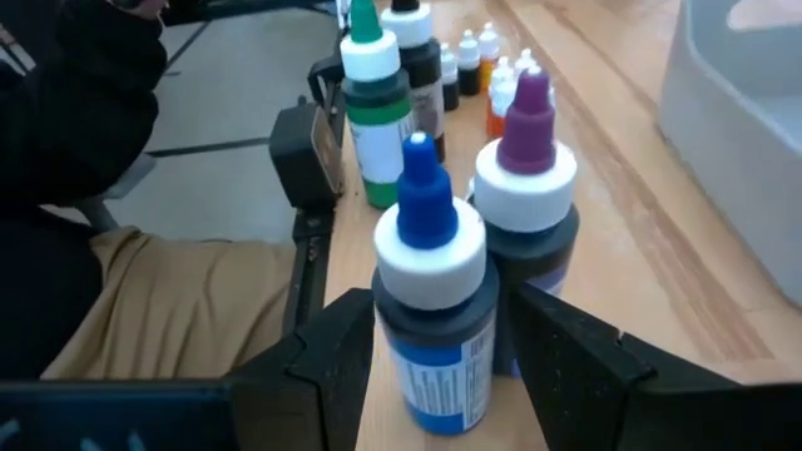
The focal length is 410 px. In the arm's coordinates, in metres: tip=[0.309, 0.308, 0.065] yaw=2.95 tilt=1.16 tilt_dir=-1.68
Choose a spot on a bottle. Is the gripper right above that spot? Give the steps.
Bottle: at (435, 276)
Going straight down, the gripper lands at: (442, 298)
Offset right in the image ≈ -0.001 m
Offset up in the image ≈ -0.007 m (measured parallel to the ground, though from here the point appears above the landing spot)
Image right, in the arm's axes = (cos(yaw), sin(yaw)) = (cos(2.95), sin(2.95)) = (-0.982, 0.190)
Image up, in the arm's axes = (-sin(yaw), cos(yaw)) = (-0.190, -0.982)
Move = offset right × image right + offset up × image up = -0.001 × (-0.982, 0.190) + (-0.007) × (-0.190, -0.982) = (0.002, 0.007) m
Goal = tip + move = (0.309, 0.308) + (0.002, 0.007) = (0.311, 0.315) m
Distance to move = √(0.002² + 0.007²) = 0.007 m
Lined up (within 0.02 m)? 0.007 < 0.02, so yes
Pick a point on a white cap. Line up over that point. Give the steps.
White cap: at (469, 45)
Going straight down, the gripper lands at: (442, 298)
Offset right in the image ≈ 0.032 m
Offset up in the image ≈ 0.253 m
Image right, in the arm's axes = (cos(yaw), sin(yaw)) = (cos(2.95), sin(2.95)) = (-0.982, 0.190)
Image up, in the arm's axes = (-sin(yaw), cos(yaw)) = (-0.190, -0.982)
Move = offset right × image right + offset up × image up = 0.032 × (-0.982, 0.190) + 0.253 × (-0.190, -0.982) = (-0.079, -0.242) m
Goal = tip + move = (0.309, 0.308) + (-0.079, -0.242) = (0.230, 0.066) m
Distance to move = √((-0.079)² + (-0.242)²) = 0.255 m
Lined up before moving (within 0.02 m)? 0.255 ≥ 0.02, so no
